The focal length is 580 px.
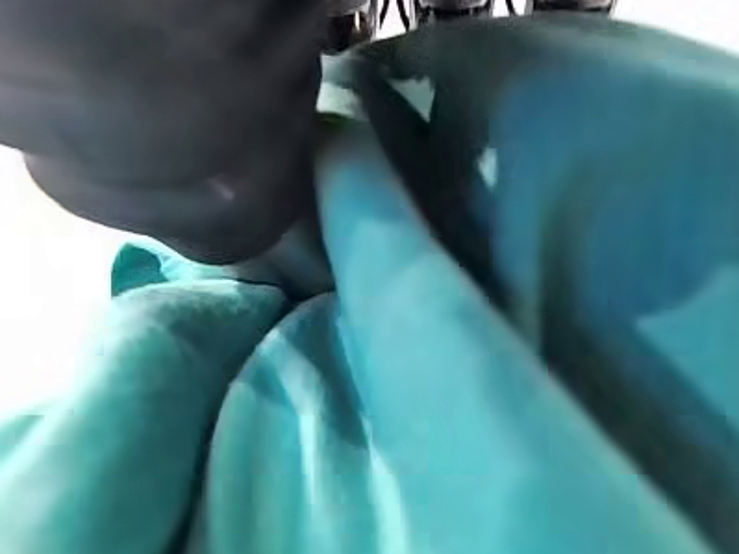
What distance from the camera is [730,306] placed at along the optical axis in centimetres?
6.2

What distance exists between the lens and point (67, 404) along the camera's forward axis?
0.214ft

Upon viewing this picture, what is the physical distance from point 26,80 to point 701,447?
73mm

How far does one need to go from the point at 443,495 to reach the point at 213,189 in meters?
0.042

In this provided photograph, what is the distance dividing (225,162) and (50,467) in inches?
1.45

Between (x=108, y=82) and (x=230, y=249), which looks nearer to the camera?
(x=108, y=82)

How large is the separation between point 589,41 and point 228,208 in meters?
0.046

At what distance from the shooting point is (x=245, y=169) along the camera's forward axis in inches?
2.68

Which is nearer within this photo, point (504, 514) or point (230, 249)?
point (504, 514)

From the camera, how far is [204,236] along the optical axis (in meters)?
0.076

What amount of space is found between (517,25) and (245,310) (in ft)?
0.164

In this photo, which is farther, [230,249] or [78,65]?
[230,249]

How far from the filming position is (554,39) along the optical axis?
0.237 ft

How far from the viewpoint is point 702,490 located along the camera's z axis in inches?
2.22

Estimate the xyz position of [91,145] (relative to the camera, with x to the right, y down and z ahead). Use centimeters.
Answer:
(-2.7, -1.2, 6.1)

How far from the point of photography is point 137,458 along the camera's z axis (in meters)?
0.063

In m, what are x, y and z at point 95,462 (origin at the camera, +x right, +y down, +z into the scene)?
(-0.029, 0.020, 0.061)

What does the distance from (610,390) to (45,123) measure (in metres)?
0.063

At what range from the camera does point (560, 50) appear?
0.071 meters

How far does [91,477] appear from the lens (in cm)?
6.0

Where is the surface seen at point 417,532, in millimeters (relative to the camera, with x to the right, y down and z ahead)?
(5, 26, 55)
